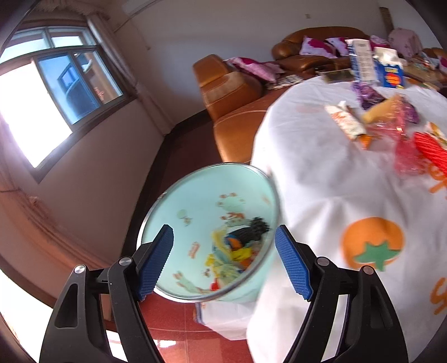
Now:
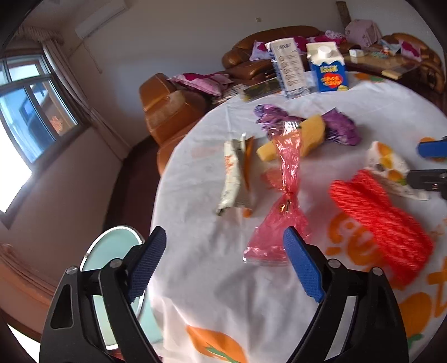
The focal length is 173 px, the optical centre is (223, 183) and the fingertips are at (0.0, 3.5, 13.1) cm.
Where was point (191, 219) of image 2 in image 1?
[324, 147]
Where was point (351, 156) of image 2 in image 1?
[415, 129]
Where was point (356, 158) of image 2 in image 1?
[418, 130]
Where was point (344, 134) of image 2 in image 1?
[411, 114]
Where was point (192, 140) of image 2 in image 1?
[291, 102]
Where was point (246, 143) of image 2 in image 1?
[347, 108]
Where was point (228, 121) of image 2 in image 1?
[318, 93]
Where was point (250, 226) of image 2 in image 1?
[371, 154]
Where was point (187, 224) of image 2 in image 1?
[324, 150]
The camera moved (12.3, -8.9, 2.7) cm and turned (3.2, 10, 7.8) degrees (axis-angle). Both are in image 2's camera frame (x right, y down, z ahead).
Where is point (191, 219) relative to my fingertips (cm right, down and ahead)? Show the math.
Same point in image 1: (324, 147)
Lens distortion: too large to triangulate
Depth ≈ 18.4 cm
Right of the camera ≈ -3.6 cm
Down from the camera ≈ 3.9 cm
Offset = (right, down, depth) - fingertips = (-3.6, 3.9, 18.4) - (0.0, 3.5, 13.1) = (-3.6, 0.4, 5.3) cm
Is that point where the fingertips would close? no
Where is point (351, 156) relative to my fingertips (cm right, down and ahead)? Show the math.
Same point in image 1: (415, 129)
Lens distortion: too large to triangulate
Depth ≈ 15.8 cm
Right of the camera ≈ 14.9 cm
Down from the camera ≈ -3.1 cm
Offset = (right, down, depth) - fingertips = (14.9, -3.1, 15.8) - (0.0, 3.5, 13.1) = (14.9, -6.6, 2.7) cm
Is that point where the fingertips would close? no
